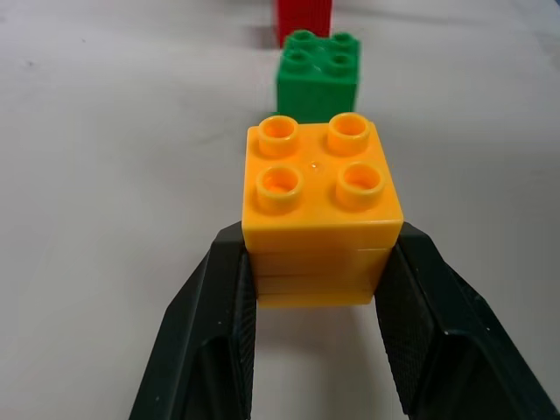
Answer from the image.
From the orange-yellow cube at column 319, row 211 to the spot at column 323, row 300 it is 1.3 inches.
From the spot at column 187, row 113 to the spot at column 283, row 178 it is 4.9 inches.
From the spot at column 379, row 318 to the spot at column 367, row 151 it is 1.7 inches.
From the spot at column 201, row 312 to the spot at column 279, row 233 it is 0.9 inches.
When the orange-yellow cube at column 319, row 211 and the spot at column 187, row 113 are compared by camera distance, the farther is the spot at column 187, row 113.
